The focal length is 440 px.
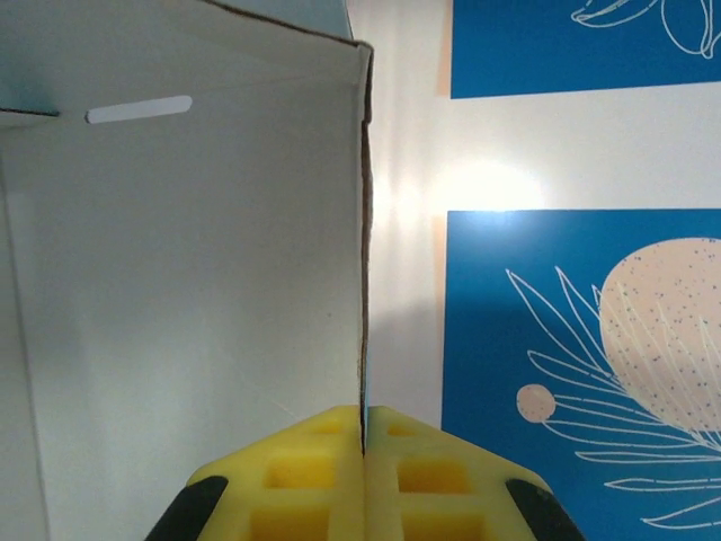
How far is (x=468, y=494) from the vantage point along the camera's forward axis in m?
0.06

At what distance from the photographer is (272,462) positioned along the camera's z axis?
0.07 metres

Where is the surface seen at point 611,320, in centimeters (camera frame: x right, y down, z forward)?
(23.9, 4.7, 41.5)

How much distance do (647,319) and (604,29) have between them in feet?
0.97

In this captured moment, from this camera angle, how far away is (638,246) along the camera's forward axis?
1.368 feet

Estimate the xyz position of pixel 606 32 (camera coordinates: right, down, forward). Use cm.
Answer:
(25.4, -24.4, 44.9)

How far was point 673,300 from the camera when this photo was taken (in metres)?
0.41

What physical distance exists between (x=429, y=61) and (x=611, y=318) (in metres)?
0.33

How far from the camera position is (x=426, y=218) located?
468 mm

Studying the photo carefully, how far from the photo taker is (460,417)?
0.44 meters

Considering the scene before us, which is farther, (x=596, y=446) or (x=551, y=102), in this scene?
(x=551, y=102)

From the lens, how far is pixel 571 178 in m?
0.44

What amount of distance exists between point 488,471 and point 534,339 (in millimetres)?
395

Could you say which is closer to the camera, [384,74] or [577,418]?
[577,418]

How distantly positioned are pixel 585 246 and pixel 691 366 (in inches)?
5.51

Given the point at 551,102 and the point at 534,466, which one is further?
the point at 551,102

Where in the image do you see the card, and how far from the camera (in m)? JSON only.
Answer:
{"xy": [507, 293], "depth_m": 0.440}

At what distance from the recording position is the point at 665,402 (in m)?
0.40
